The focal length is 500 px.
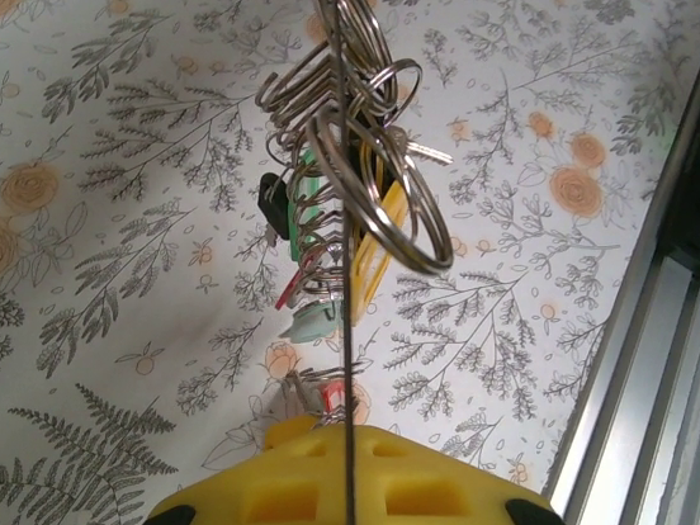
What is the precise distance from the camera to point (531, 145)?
349 mm

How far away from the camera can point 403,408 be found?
0.256 metres

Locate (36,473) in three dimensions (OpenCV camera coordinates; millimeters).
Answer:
(-136, 91, 208)

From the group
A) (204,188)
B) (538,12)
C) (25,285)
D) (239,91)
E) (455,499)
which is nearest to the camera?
(455,499)

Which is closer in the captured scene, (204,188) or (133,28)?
(204,188)

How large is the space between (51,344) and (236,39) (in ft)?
0.722

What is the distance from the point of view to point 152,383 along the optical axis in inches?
9.16

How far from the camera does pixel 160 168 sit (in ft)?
0.910

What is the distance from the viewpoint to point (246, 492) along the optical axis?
69mm

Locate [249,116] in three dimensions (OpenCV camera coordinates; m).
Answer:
(-0.062, -0.091, 0.305)

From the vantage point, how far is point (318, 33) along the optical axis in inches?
13.55

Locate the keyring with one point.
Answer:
(368, 178)

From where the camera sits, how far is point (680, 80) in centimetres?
41.7

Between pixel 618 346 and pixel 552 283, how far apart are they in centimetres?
5.4

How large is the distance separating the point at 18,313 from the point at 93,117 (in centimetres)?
11.9

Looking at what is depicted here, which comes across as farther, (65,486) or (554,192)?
(554,192)

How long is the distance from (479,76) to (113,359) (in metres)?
0.307

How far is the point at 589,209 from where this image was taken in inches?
13.32
